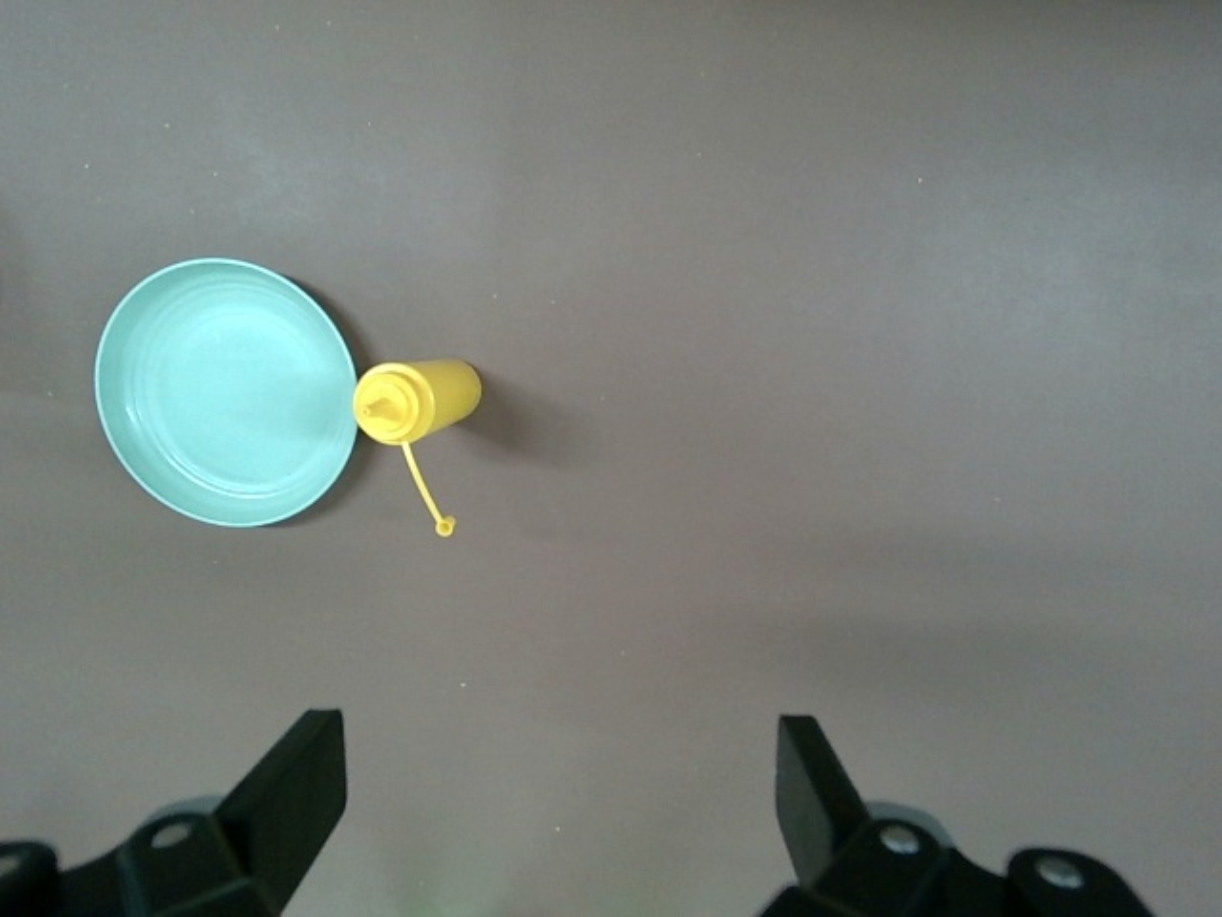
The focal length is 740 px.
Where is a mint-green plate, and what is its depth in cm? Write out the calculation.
Position in the image: (222, 373)
Edges: (226, 260), (226, 524)
Size in pixels = 524 - 260 = 264 px
Actual size: about 19.7 cm
Depth = focal length * actual size / size in pixels = 740 * 19.7 / 264 = 55.2 cm
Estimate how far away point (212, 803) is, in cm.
63.1
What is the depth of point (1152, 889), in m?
0.621
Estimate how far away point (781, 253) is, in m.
0.535
